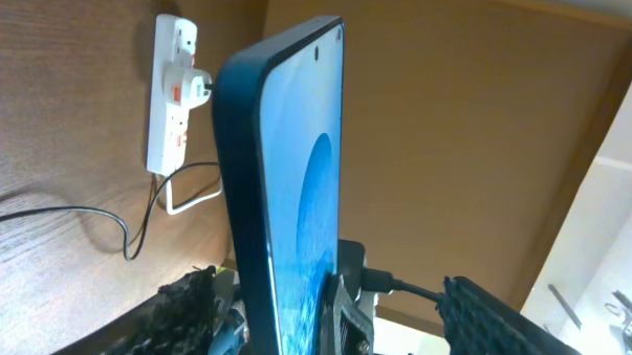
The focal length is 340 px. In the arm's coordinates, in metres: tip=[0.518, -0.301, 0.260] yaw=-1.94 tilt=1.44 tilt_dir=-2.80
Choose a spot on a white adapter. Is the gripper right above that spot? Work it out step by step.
White adapter: at (179, 91)
Going straight down, the gripper lands at: (301, 285)
Offset right in the image ≈ 0.167 m, ignoring height (the point only appears left of the landing spot because of the viewpoint)
Offset up in the image ≈ -0.271 m, ignoring height (the point only appears above the landing spot because of the viewpoint)
Image right, in the arm's axes = (cos(yaw), sin(yaw)) = (cos(-1.94), sin(-1.94)) = (-0.361, -0.933)
Image up, in the arm's axes = (-sin(yaw), cos(yaw)) = (0.933, -0.361)
Move = offset right × image right + offset up × image up = 0.167 × (-0.361, -0.933) + (-0.271) × (0.933, -0.361) = (-0.313, -0.058) m
Target = tip + move = (0.518, -0.301) + (-0.313, -0.058) = (0.205, -0.359) m
Length of the move = √((-0.313)² + (-0.058)²) = 0.318 m
Lined up (within 0.02 m)? 0.318 ≥ 0.02, so no
